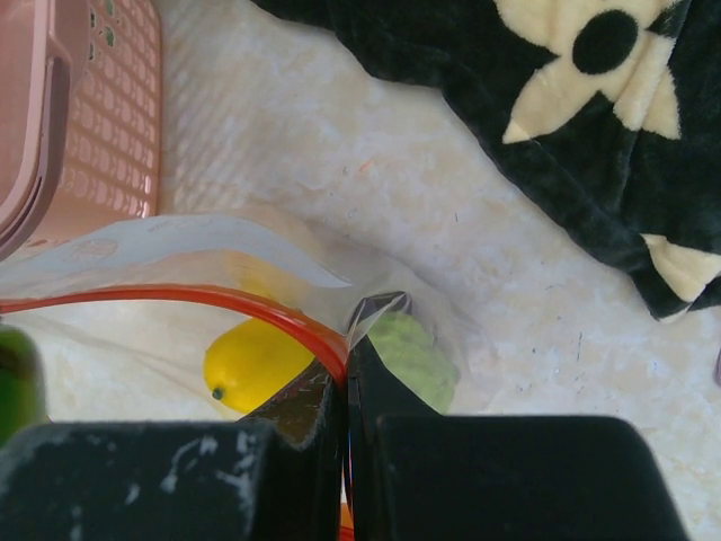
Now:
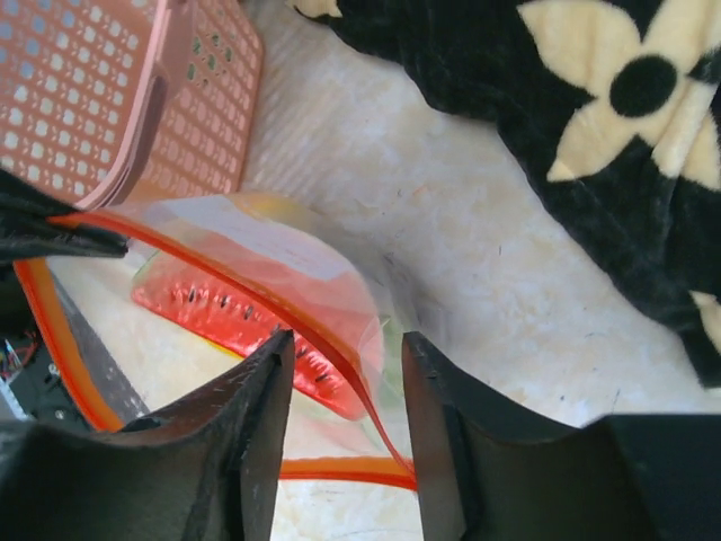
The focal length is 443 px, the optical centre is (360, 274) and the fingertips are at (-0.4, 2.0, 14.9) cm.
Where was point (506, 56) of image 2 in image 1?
[458, 17]
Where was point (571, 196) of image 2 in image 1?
[527, 157]
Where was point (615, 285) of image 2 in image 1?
[572, 237]
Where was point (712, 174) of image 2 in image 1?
[669, 123]
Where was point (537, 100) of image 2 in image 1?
[493, 62]
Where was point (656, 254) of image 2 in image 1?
[613, 204]
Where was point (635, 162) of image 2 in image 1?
[596, 118]
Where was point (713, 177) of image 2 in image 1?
[671, 126]
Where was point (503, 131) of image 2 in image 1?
[449, 96]
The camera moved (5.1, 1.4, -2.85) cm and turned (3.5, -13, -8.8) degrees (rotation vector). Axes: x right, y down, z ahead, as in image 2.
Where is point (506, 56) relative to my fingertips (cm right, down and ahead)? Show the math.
Match in image 1: (458, 17)
Lens distortion: small
Without the rotation = (458, 17) rotated by (-3.5, 13, 8.8) degrees = (605, 58)
Disparity in x = 605 - 506 = 99 px
Pixels from centre = 605 - 360 = 245 px
Depth = (focal length * move right - pixels from centre * move ahead) / disparity = (443 * 5.1 - 245 * (-2.85)) / 99 = (2259.3 - (-698.25)) / 99 = 2957.55 / 99 = 29.9 cm
Right of the camera ≈ 10.0 cm
Down from the camera ≈ -14.8 cm
From the fingertips = (right, down, depth) - fingertips = (10.0, -14.8, 29.9) - (-0.4, 2.0, 14.9) = (10.4, -16.8, 15.0) cm
Is that point where the fingertips would close? no
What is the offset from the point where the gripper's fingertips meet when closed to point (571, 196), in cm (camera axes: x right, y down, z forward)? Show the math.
Match in image 1: (527, 157)
Lens distortion: small
Without the rotation = (527, 157) rotated by (-3.5, 13, 8.8) degrees = (668, 211)
Disparity in x = 668 - 571 = 97 px
Pixels from centre = 668 - 360 = 308 px
Depth = (focal length * move right - pixels from centre * move ahead) / disparity = (443 * 5.1 - 308 * (-2.85)) / 97 = (2259.3 - (-877.8)) / 97 = 3137.1 / 97 = 32.3 cm
Right of the camera ≈ 15.6 cm
Down from the camera ≈ -5.7 cm
From the fingertips = (right, down, depth) - fingertips = (15.6, -5.7, 32.3) - (-0.4, 2.0, 14.9) = (16.0, -7.7, 17.4) cm
Is that point where the fingertips would close? no
